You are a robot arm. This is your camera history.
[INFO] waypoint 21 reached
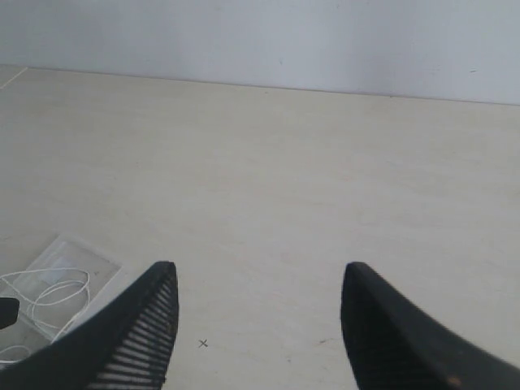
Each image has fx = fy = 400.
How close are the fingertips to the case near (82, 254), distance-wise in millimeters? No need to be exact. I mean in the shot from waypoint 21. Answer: Distance is 426 millimeters.
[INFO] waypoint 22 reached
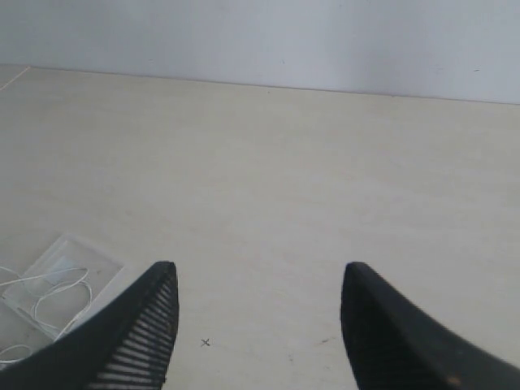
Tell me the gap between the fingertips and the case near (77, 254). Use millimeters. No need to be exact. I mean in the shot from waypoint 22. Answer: That's about 432 millimeters.
